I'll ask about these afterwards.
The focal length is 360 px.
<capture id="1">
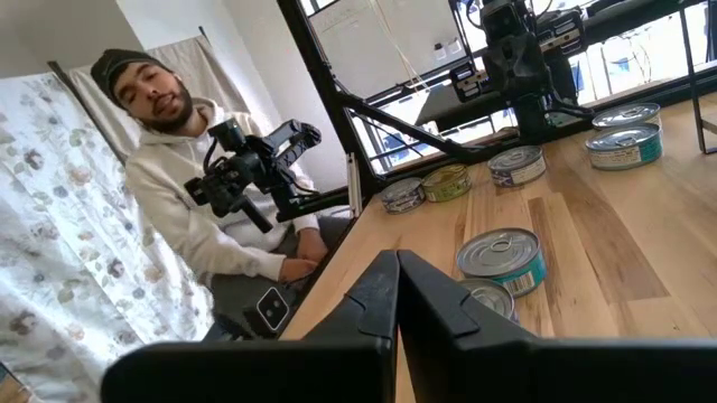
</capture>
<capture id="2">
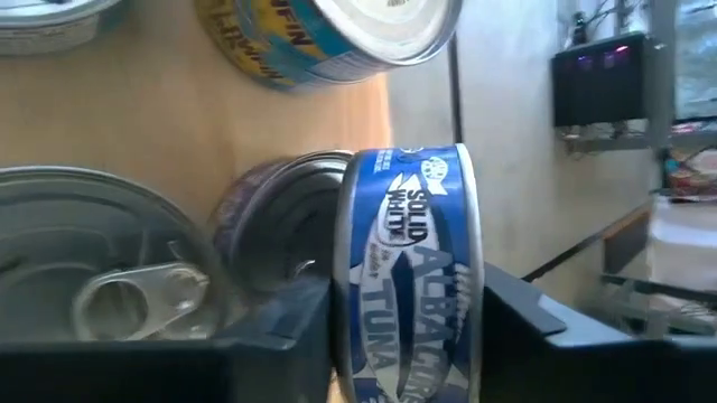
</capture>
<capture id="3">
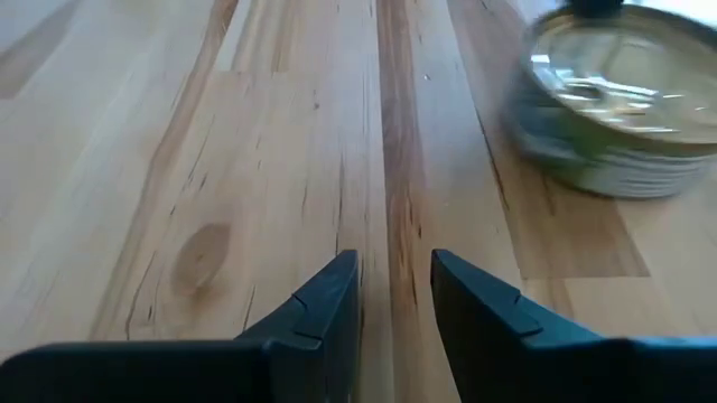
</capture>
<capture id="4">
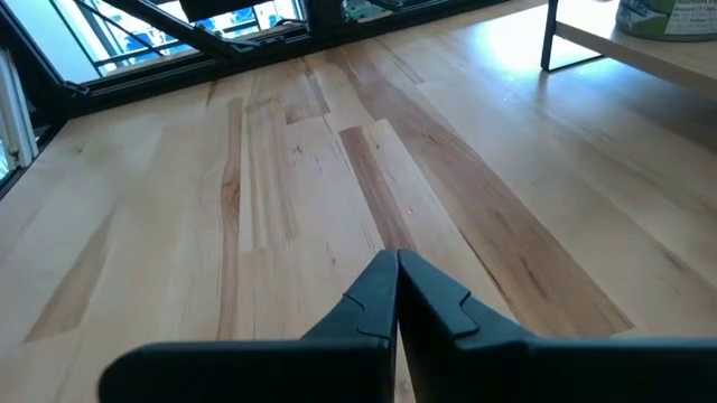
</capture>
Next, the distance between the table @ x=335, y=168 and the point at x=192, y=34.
Approximately 0.31 metres.

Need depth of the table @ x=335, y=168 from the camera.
Roughly 0.28 metres from the viewpoint.

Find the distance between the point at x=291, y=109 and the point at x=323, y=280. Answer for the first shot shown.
About 2.73 metres, straight-line.

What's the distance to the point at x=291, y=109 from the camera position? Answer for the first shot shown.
I'd say 3.07 metres.

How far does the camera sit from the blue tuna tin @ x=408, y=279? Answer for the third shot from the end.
Estimated at 0.08 metres.

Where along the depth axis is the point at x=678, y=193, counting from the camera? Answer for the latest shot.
It's about 0.21 metres away.

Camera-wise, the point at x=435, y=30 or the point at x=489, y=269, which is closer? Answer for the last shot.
Closer: the point at x=489, y=269

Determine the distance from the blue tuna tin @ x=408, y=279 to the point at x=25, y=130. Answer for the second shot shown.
I'd say 0.12 metres.

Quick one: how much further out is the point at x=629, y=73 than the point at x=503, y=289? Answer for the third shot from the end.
Looks like 2.04 metres.

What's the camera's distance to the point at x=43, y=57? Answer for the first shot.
Estimated at 1.76 metres.

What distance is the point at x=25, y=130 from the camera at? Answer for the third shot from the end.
Approximately 0.11 metres.

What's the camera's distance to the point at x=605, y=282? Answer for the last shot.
Maybe 0.17 metres.

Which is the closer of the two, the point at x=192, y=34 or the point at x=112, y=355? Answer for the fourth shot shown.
The point at x=112, y=355 sits closer.

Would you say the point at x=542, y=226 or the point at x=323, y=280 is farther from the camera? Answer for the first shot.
The point at x=323, y=280 is more distant.

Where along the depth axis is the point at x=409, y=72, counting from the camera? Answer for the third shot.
Approximately 0.19 metres.

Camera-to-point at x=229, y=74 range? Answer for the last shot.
About 0.47 metres.

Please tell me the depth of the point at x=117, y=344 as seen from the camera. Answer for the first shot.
It's about 1.43 metres away.

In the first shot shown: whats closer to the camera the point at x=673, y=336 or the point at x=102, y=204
That's the point at x=673, y=336.

